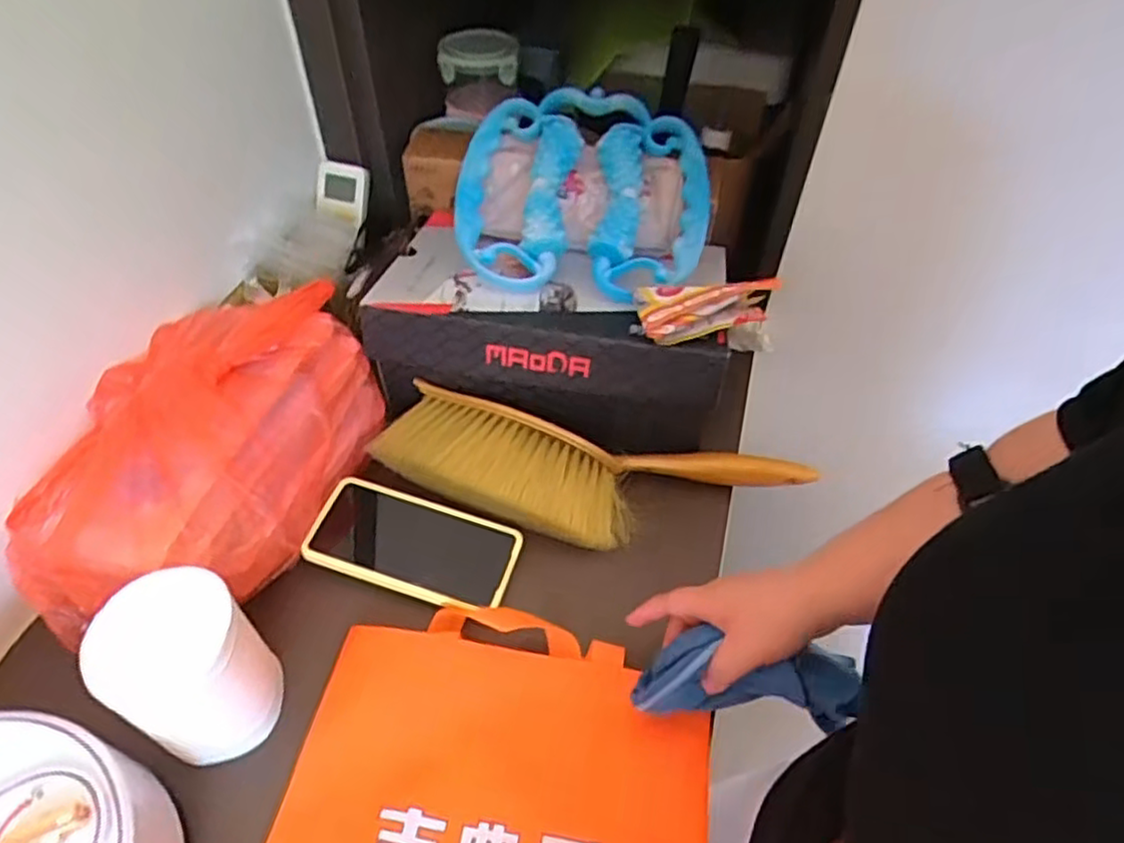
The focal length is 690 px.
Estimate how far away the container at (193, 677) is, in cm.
44.9
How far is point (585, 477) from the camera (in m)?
0.58
